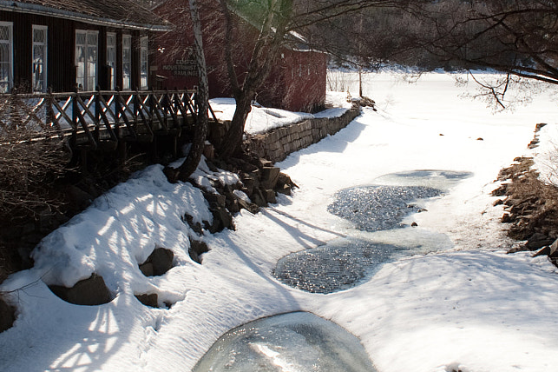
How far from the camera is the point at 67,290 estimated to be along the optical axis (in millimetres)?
10831

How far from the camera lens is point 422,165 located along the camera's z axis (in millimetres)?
25789

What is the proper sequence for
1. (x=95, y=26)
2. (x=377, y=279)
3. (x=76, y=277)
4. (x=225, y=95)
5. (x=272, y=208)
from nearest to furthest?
(x=76, y=277) → (x=377, y=279) → (x=272, y=208) → (x=95, y=26) → (x=225, y=95)

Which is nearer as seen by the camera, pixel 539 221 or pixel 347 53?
pixel 539 221

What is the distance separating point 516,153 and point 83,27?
51.2 ft

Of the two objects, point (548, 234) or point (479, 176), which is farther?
point (479, 176)

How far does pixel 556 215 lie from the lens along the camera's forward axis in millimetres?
14393

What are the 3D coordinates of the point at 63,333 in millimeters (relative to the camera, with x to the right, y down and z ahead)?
(-2839, 1920, 10232)

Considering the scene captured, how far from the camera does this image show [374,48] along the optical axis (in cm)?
1489

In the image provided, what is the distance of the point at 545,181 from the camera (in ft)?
56.4

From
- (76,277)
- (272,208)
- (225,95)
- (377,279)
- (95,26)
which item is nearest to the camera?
(76,277)

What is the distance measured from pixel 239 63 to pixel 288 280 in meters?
18.8

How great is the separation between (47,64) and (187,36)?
1282 cm

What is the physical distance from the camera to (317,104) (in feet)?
115

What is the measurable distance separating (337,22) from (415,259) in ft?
27.7

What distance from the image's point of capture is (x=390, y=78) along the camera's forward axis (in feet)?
243

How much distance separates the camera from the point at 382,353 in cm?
1057

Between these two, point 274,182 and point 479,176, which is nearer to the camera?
point 274,182

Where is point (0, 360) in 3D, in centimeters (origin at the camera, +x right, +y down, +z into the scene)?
(-339, 210, 950)

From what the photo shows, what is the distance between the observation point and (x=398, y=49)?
14.5 m

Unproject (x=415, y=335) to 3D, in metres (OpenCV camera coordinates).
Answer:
(1.94, 2.08, 10.69)

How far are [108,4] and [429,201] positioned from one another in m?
11.3

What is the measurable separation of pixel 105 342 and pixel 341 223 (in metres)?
8.54
